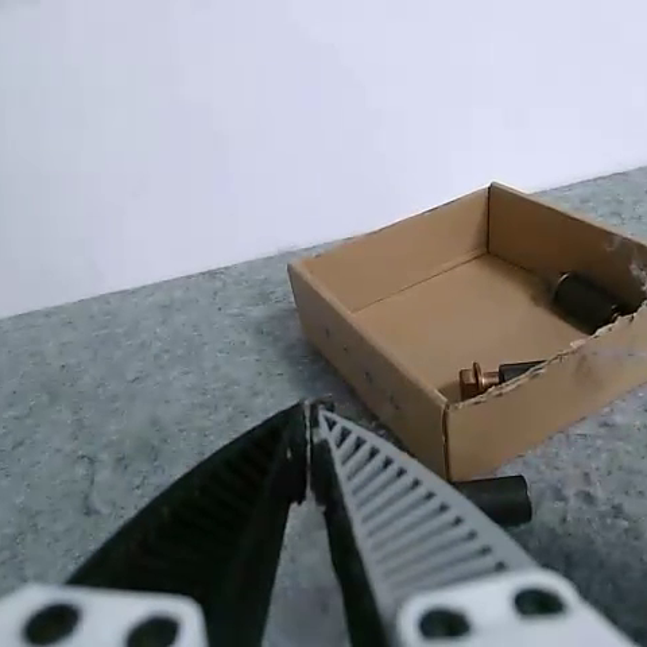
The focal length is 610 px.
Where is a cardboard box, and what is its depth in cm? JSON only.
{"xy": [437, 293], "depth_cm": 38.5}
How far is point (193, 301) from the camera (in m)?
0.432
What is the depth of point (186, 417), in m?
0.329
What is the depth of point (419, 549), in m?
0.092
